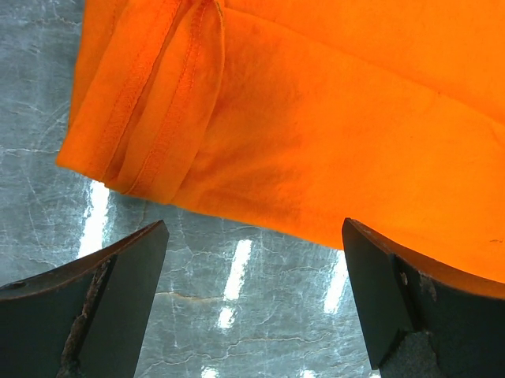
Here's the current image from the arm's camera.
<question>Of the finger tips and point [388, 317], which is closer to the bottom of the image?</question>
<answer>point [388, 317]</answer>
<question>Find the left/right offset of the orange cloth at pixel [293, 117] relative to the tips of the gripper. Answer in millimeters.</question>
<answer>22 mm right</answer>
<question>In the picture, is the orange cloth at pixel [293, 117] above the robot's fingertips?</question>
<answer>yes</answer>
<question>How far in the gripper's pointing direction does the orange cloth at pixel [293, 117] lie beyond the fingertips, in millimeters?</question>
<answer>60 mm</answer>
